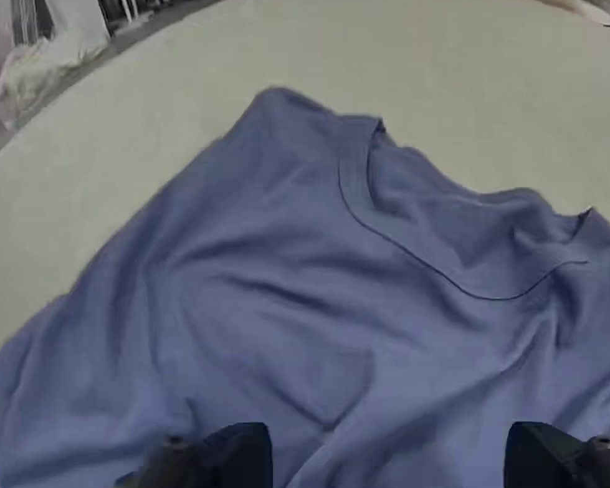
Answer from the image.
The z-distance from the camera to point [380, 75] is 33.1 cm.
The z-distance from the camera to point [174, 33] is 50.1 cm.
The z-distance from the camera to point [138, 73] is 41.5 cm.
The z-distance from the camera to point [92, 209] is 26.1 cm.
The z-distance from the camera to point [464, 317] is 16.8 cm.
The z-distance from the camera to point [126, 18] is 318.5 cm.
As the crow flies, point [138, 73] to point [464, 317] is 47.7 cm.
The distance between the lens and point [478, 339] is 16.1 cm.
